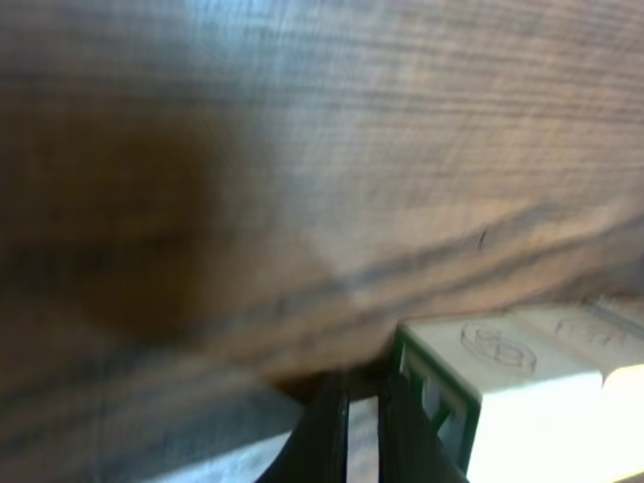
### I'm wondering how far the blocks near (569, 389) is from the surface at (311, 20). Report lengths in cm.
Roughly 8 centimeters in a straight line.

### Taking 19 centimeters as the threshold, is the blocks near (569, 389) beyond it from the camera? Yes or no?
No.

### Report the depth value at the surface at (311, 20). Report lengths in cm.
Around 7 centimeters.

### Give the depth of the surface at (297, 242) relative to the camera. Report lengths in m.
It's about 0.08 meters away.

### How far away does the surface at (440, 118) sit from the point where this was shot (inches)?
Approximately 3 inches.

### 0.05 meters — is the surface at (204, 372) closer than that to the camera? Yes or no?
No.

